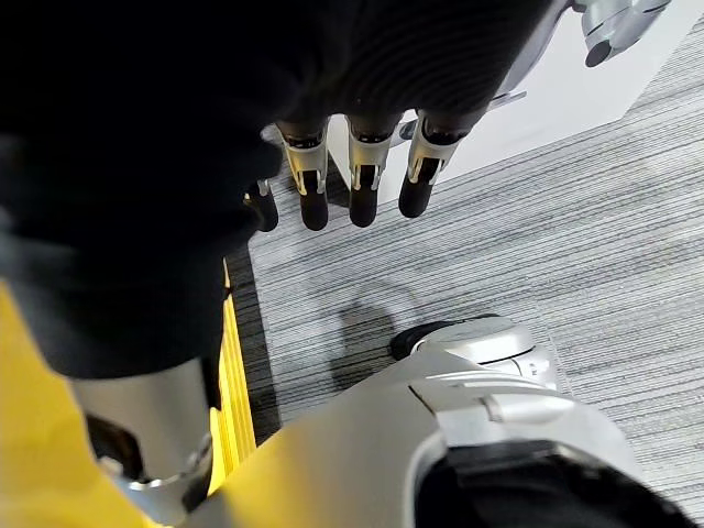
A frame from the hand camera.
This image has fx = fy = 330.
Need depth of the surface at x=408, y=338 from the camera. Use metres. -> Looks like 0.548 metres.
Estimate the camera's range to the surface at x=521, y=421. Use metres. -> 0.083 metres.
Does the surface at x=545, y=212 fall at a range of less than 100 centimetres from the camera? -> yes
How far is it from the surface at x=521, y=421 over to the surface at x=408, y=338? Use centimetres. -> Approximately 47.5 centimetres.
